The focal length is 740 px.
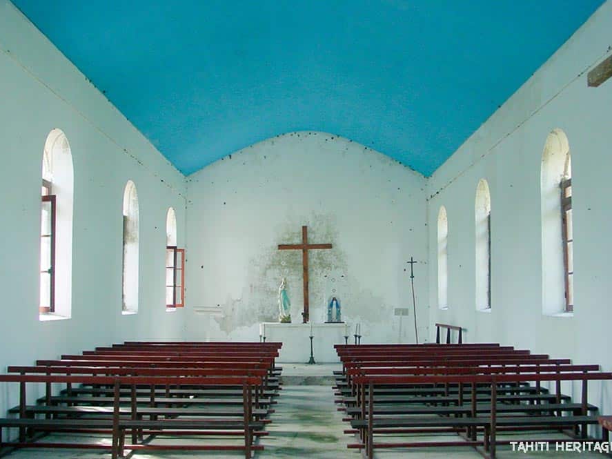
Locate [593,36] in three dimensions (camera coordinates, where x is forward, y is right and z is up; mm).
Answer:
(7197, 2775, 1868)

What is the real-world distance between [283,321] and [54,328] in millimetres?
7244

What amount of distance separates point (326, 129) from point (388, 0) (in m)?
7.40

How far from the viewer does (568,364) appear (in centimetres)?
754

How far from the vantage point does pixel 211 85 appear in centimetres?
1095

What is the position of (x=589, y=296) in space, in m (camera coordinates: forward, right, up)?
(7.24, 2.76, -0.65)

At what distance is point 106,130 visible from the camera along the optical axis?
1013cm

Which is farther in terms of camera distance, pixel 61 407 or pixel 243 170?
pixel 243 170

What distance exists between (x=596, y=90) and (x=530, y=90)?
1994 mm

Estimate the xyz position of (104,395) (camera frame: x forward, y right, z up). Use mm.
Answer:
(8148, -2227, -1838)

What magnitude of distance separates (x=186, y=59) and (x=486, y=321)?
5.72 m

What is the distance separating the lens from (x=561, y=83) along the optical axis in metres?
7.99

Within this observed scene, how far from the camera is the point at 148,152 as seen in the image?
12.6 metres

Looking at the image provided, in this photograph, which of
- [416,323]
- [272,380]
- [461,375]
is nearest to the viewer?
[461,375]

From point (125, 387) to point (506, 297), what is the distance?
5.14 metres

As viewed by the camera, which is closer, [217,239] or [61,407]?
[61,407]

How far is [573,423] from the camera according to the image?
6.24 meters

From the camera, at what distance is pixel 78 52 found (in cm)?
847

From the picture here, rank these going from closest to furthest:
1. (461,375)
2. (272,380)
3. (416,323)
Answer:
(461,375)
(272,380)
(416,323)

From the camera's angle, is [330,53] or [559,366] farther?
[330,53]

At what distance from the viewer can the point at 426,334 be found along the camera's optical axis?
15.6 meters

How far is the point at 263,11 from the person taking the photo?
873 centimetres

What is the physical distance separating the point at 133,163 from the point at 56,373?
5.30m
